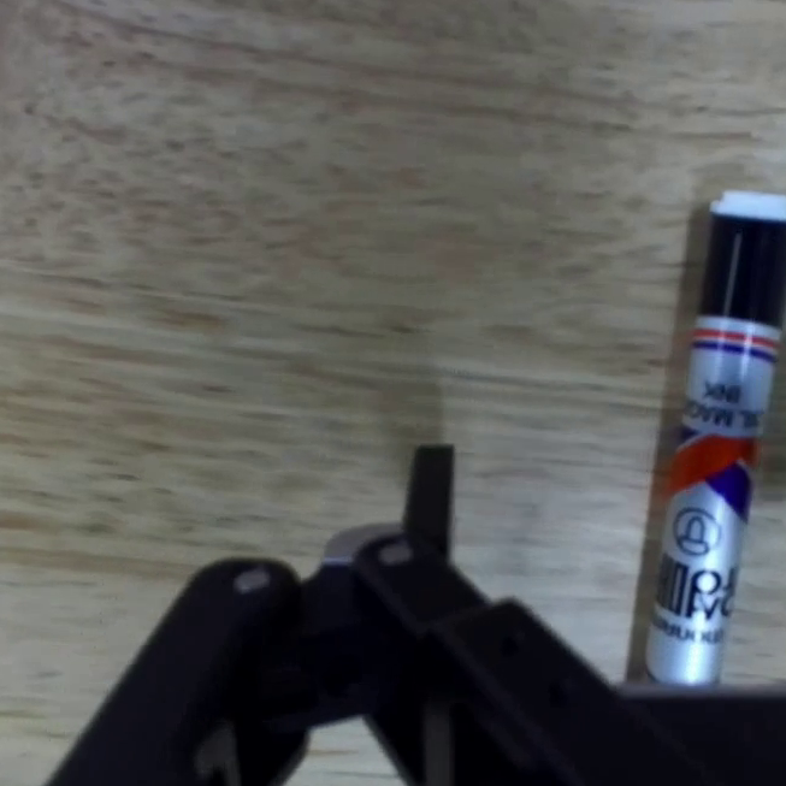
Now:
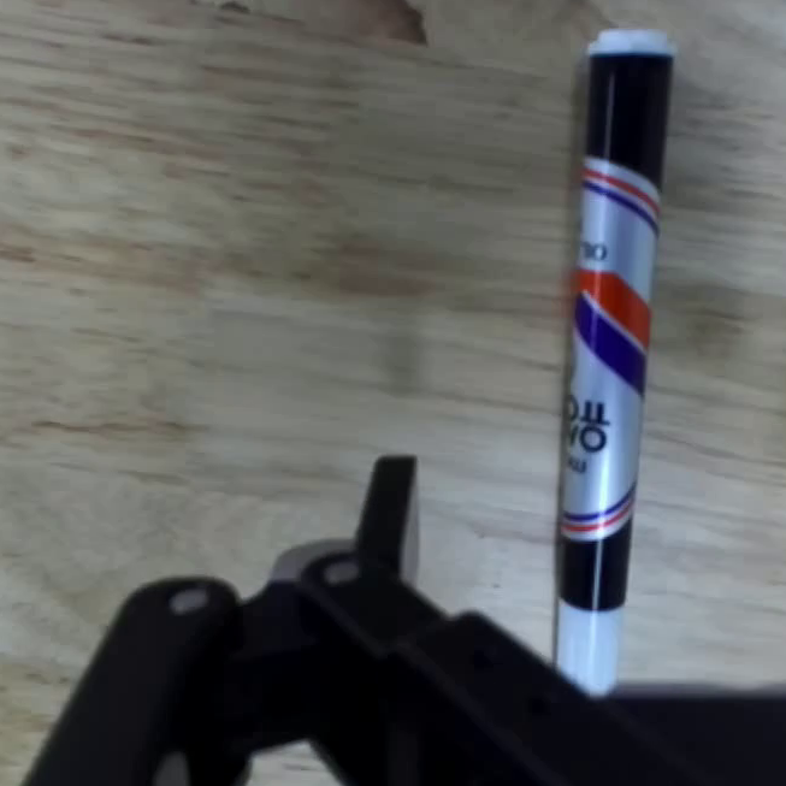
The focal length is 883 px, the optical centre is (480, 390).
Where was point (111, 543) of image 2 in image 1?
out of view
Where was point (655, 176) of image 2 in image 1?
moved
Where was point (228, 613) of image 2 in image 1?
on the gripper
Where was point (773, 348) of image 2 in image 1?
out of view
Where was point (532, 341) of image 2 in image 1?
out of view
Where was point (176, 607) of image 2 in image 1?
on the gripper
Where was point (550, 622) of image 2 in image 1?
out of view
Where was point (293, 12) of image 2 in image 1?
out of view
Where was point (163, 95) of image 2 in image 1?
out of view
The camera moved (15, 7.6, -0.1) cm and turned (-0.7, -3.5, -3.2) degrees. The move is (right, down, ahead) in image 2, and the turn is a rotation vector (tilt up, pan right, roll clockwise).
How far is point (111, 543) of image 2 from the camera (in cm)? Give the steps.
Match in image 1: out of view, so can't triangulate
Estimated depth ≈ 20.5 cm
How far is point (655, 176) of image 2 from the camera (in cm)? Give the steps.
Match in image 1: it moved, so can't triangulate
Estimated depth ≈ 17.3 cm
